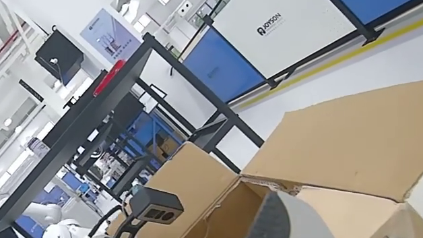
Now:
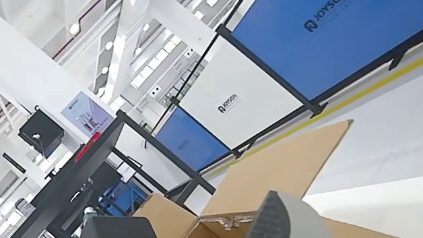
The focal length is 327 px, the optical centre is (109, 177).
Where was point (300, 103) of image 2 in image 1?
[352, 27]
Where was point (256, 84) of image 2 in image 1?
[302, 3]
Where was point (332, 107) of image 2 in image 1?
[389, 34]
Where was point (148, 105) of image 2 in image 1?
[176, 25]
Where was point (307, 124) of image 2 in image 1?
[358, 52]
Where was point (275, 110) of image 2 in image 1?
[323, 35]
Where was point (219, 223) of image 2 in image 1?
[270, 189]
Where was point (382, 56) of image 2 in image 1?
out of view
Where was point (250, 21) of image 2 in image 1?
out of view
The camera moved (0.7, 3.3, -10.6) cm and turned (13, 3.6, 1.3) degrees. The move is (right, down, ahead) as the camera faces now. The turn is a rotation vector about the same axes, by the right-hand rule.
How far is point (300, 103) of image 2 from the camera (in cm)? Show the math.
In image 1: (352, 27)
Lens distortion: too large to triangulate
Estimated depth ≈ 296.9 cm
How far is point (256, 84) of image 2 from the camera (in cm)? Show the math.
In image 1: (302, 3)
Lens distortion: too large to triangulate
Estimated depth ≈ 314.2 cm
